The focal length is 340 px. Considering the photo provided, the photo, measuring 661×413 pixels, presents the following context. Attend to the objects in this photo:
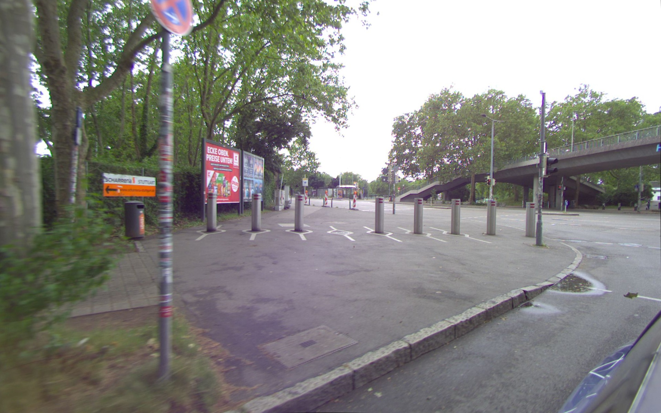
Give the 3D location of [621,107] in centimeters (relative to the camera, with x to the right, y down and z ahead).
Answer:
(3832, -1184, 4426)

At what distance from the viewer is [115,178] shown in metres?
11.1

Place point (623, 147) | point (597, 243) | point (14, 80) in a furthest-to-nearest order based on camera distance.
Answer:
point (623, 147)
point (597, 243)
point (14, 80)

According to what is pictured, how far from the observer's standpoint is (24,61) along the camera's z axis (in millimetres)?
2445

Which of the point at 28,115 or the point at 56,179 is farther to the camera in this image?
the point at 56,179

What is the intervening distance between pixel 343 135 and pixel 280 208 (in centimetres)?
673

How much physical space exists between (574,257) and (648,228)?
38.4ft

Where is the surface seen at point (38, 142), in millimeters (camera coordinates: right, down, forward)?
(-2222, -448, 2641)

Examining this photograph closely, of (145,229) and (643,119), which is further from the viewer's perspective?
(643,119)

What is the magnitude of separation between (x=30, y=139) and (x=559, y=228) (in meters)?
19.0

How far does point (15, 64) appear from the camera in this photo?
2.36 meters

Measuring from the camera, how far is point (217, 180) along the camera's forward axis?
15.9 m

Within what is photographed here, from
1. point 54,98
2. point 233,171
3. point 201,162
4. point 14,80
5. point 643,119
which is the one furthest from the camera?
point 643,119

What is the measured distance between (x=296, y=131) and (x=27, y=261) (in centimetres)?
2551

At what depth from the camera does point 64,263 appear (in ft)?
21.1

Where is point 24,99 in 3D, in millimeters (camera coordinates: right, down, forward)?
(-2150, -705, 2440)

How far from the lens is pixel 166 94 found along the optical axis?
7.65 feet

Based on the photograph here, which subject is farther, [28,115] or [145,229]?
[145,229]

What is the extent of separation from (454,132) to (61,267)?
46.8 metres

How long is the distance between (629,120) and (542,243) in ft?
156

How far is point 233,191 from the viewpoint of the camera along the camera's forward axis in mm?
17530

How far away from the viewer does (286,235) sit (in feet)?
34.9

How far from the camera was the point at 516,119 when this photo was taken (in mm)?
44682
